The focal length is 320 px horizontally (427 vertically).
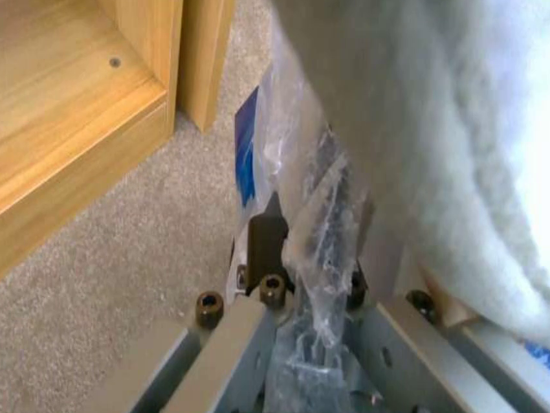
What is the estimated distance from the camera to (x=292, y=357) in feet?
0.325

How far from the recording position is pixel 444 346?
7.9 cm

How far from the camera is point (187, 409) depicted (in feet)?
0.205

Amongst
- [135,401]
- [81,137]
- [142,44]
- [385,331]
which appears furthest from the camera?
[142,44]

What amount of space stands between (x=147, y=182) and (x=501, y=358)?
47.9cm

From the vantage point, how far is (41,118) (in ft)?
1.198

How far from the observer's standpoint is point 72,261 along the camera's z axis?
0.402 m

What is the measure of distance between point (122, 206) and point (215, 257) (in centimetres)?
14.7

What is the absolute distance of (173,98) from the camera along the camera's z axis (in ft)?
1.520

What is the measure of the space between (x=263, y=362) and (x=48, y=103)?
0.418 metres

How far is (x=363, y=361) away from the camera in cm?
9.9

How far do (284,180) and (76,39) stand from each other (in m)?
0.442

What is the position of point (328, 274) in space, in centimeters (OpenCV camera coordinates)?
(1.7, 1.6, 10.1)

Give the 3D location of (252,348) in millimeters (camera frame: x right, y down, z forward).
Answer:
(-6, 28, 81)

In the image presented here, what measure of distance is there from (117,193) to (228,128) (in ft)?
0.686

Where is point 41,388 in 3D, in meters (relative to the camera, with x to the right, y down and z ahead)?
(-0.267, 0.157, 0.343)

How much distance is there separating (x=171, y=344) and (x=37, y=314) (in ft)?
1.315

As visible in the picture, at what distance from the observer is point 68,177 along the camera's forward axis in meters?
0.370

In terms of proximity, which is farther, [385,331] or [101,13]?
[101,13]

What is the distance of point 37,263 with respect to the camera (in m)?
0.387

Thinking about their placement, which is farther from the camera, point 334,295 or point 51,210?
point 51,210

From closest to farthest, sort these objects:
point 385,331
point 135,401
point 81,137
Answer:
1. point 135,401
2. point 385,331
3. point 81,137

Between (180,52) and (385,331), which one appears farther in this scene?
(180,52)
